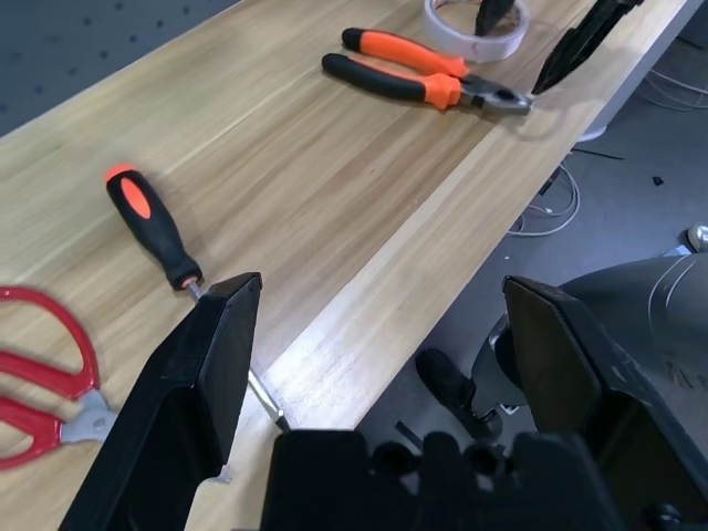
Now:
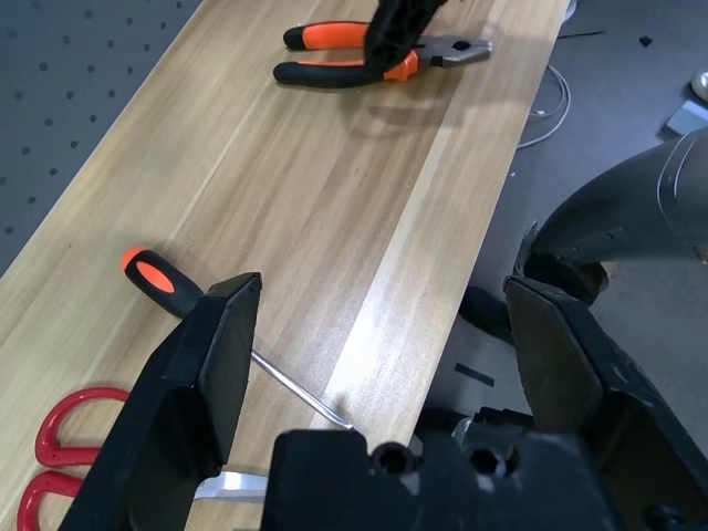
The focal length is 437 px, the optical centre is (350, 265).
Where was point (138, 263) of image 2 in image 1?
[123, 180]
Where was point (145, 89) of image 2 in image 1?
[194, 33]
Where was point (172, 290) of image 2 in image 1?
[148, 216]
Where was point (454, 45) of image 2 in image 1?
[498, 92]
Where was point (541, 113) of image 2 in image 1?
[549, 211]
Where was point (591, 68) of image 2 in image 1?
[604, 186]
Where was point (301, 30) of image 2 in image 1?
[361, 32]
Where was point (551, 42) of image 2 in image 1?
[587, 123]
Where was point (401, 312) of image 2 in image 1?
[370, 317]
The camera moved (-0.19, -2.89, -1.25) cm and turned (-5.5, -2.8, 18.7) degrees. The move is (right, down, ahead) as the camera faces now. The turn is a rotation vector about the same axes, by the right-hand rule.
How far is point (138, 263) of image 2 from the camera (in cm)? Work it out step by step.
Match in image 1: (123, 180)
Lens distortion: small
With the camera's turn undone = (123, 180) rotated by (5.5, 2.8, -18.7) degrees = (124, 213)
Disparity in y = 213 - 263 = -50 px
Pixels from centre = 213 - 265 = -52 px
Depth = (focal length · move down - pixels from centre · move ahead) / disparity = (437 · (-2.89) - (-52) · (-1.25)) / (-50) = (-1262.93 - 65) / (-50) = -1327.93 / (-50) = 26.6 cm
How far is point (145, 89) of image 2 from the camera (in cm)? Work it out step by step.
Match in image 1: (194, 33)
Lens distortion: small
With the camera's turn undone = (194, 33) rotated by (5.5, 2.8, -18.7) degrees = (136, 45)
Disparity in y = 45 - 89 = -44 px
Pixels from centre = 45 - 265 = -220 px
Depth = (focal length · move down - pixels from centre · move ahead) / disparity = (437 · (-2.89) - (-220) · (-1.25)) / (-44) = (-1262.93 - 275) / (-44) = -1537.93 / (-44) = 35.0 cm
